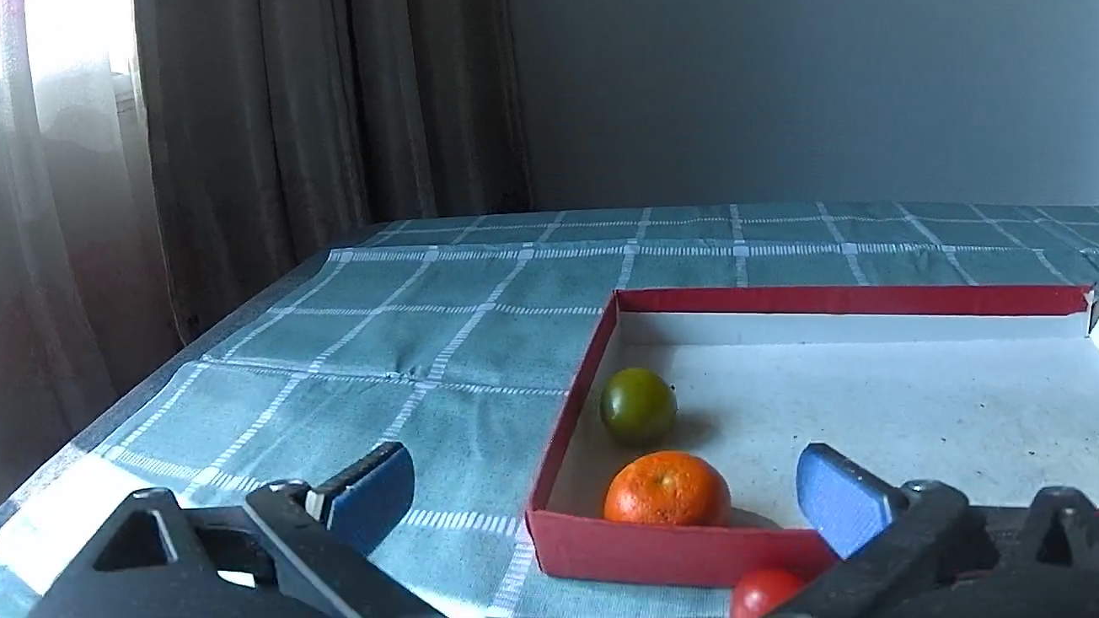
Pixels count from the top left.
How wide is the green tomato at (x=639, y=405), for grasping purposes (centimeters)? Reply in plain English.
The width across the green tomato at (x=639, y=405) works out to 3.5 cm.
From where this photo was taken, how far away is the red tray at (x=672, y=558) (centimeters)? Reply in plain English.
From the lens, the red tray at (x=672, y=558) is about 19.4 cm away.
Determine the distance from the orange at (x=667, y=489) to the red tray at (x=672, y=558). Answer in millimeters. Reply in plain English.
Straight-line distance, the orange at (x=667, y=489) to the red tray at (x=672, y=558): 24 mm.
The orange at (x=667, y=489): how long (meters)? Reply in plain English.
Measured end to end, the orange at (x=667, y=489) is approximately 0.042 m.
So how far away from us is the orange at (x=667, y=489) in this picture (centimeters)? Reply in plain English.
Looking through the camera, the orange at (x=667, y=489) is about 20.7 cm away.
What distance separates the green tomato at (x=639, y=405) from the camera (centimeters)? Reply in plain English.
The range from the camera to the green tomato at (x=639, y=405) is 26.7 cm.
